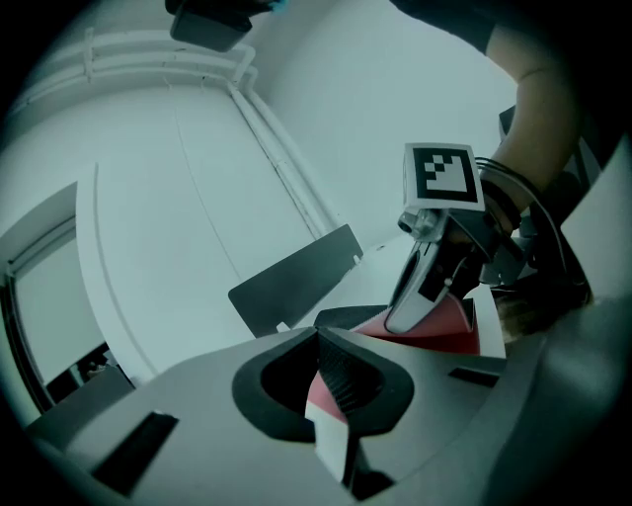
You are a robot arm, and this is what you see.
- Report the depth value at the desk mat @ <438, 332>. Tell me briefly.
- Depth: 11.3 cm.
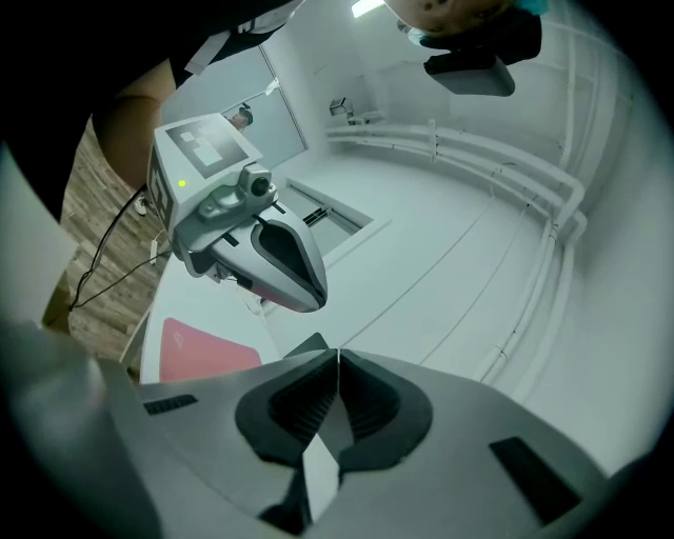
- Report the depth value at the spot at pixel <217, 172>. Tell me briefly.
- Depth: 10.1 cm.
